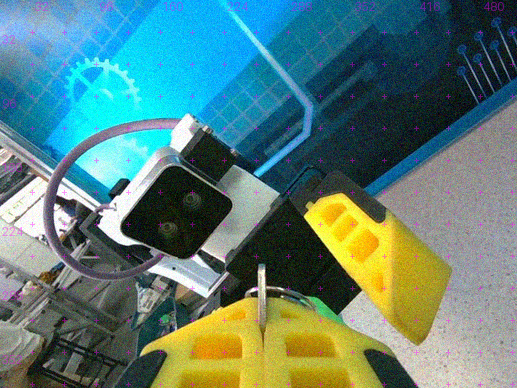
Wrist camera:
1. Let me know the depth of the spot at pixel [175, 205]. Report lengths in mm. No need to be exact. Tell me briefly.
About 147 millimetres from the camera.
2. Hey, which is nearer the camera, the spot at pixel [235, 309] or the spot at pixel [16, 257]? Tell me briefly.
I'd say the spot at pixel [235, 309].
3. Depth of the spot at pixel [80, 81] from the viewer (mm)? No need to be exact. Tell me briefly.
645 millimetres.
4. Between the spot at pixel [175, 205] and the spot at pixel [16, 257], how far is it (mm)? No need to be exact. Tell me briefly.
Best guess: 5199 millimetres.
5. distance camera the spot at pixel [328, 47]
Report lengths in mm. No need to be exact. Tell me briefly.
Depth: 637 millimetres.
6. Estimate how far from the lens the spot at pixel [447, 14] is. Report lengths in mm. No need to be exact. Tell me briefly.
I'd say 619 millimetres.
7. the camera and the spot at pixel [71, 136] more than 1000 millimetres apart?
no
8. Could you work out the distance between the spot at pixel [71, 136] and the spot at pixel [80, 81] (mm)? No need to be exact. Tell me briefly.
I get 130 millimetres.
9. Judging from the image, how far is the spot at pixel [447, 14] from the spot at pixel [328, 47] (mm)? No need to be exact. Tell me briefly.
Straight line: 239 millimetres.
